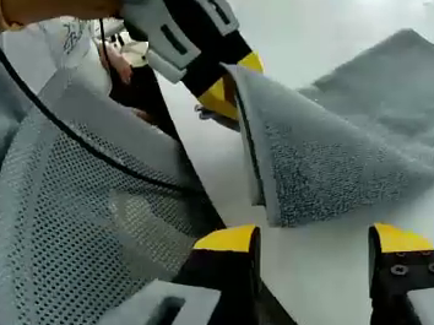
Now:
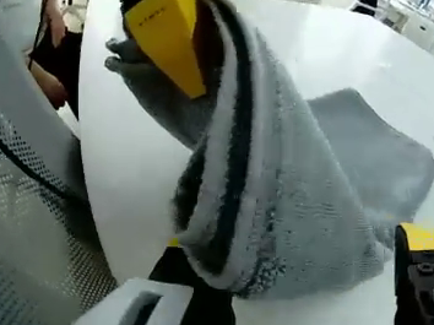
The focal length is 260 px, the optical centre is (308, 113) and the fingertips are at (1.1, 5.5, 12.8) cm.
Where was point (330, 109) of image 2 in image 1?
[389, 51]
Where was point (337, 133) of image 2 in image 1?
[397, 70]
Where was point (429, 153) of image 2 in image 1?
out of view
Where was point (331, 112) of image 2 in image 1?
[391, 53]
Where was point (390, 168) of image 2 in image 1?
out of view
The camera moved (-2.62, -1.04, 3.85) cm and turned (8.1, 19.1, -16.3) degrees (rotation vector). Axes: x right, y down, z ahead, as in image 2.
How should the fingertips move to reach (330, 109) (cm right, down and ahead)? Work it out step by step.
Same point in image 1: (389, 51)
Lens distortion: too large to triangulate
Estimated depth: about 32.8 cm
Right of the camera = (x - centre x) * depth / focal length = (330 - 308) * 32.8 / 260 = 2.8 cm
Down from the camera = (y - centre y) * depth / focal length = (109 - 113) * 32.8 / 260 = -0.5 cm
Offset = (right, down, depth) - fingertips = (2.8, -0.5, 32.8) - (1.1, 5.5, 12.8) = (1.7, -6.0, 20.0) cm
Between the fingers? no
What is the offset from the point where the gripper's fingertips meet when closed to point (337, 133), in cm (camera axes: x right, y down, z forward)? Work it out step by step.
Same point in image 1: (397, 70)
Lens distortion: too large to triangulate
Estimated depth: about 29.9 cm
Right of the camera = (x - centre x) * depth / focal length = (337 - 308) * 29.9 / 260 = 3.3 cm
Down from the camera = (y - centre y) * depth / focal length = (133 - 113) * 29.9 / 260 = 2.3 cm
Offset = (right, down, depth) - fingertips = (3.3, 2.3, 29.9) - (1.1, 5.5, 12.8) = (2.2, -3.2, 17.1) cm
Between the fingers? no
